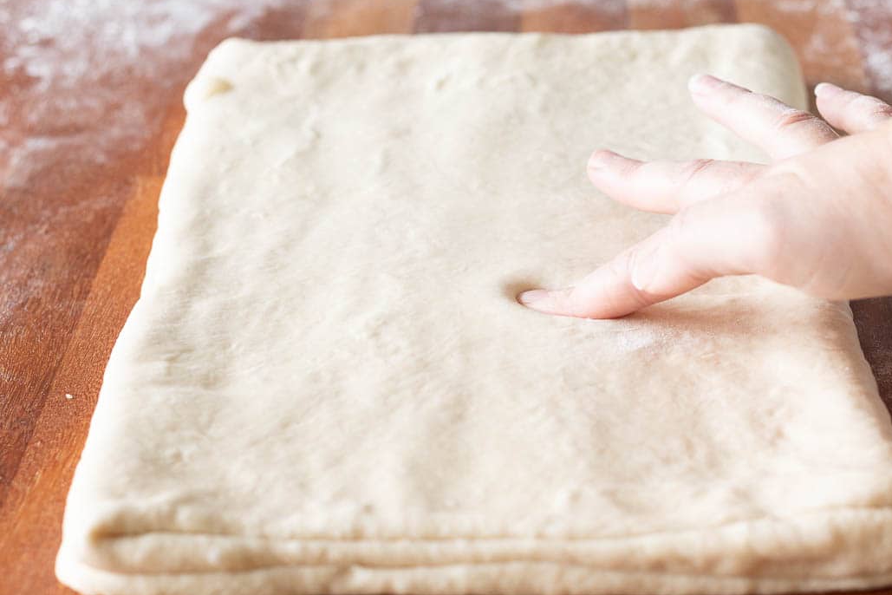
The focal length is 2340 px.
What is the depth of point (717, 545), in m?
0.872
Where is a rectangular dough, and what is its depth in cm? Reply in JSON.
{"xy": [432, 362], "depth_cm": 94.9}
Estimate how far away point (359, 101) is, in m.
1.104
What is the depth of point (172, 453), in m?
0.911
